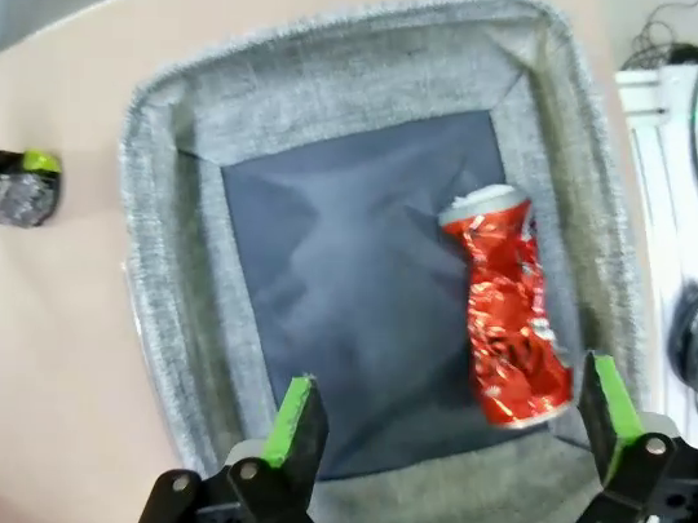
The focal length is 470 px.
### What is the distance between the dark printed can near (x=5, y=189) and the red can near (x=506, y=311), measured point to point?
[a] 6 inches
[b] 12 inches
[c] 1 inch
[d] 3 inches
b

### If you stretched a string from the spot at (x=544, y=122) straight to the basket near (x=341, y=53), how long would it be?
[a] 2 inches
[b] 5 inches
b

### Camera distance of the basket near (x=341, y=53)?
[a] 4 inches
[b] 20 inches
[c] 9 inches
c

